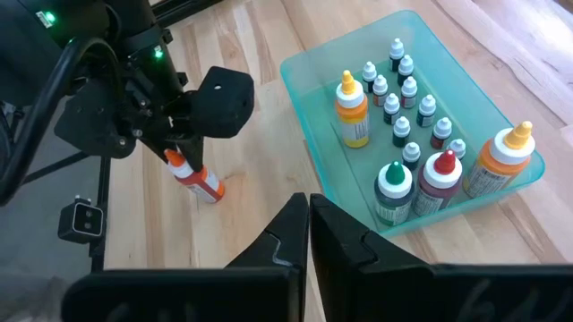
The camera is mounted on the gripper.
What depth does the camera see the green-capped bottle at x=391, y=191 at (mm)? A rough figure will do. 242 mm
What depth does the camera see point x=262, y=129 at (mm)? A rough figure will do. 433 mm
What depth does the camera see the shallow teal tray at x=304, y=85 at (mm)? A rough figure will do. 435 mm
What depth does the camera see the red-capped bottle at x=438, y=182 at (mm)? A rough figure will do. 236 mm
What depth does the camera see point x=496, y=208 at (mm)? A rough figure will do. 298 mm
